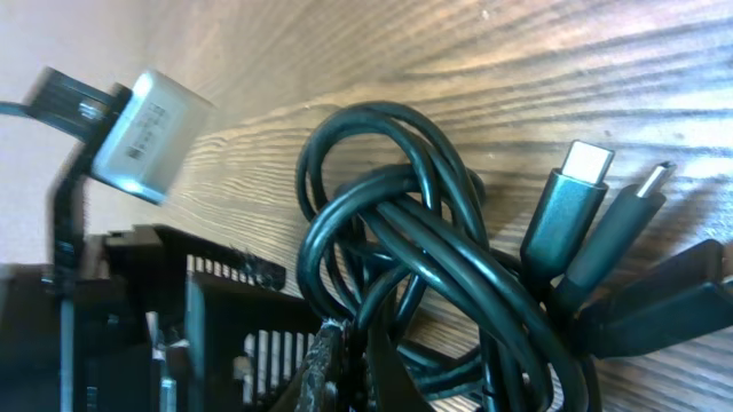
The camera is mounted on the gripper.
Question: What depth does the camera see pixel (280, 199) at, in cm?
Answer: 27.9 cm

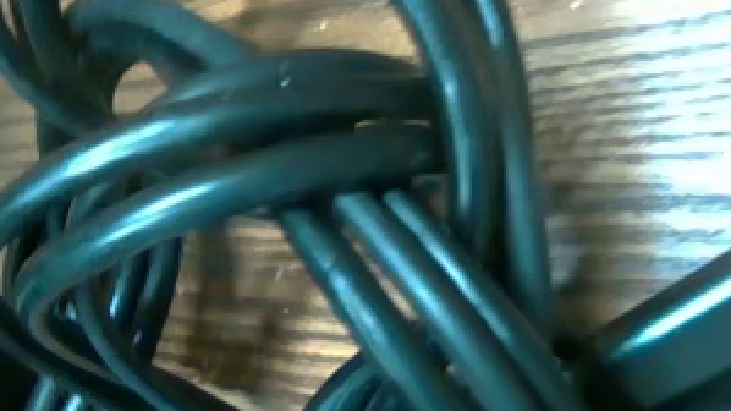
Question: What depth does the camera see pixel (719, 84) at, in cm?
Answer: 9.9 cm

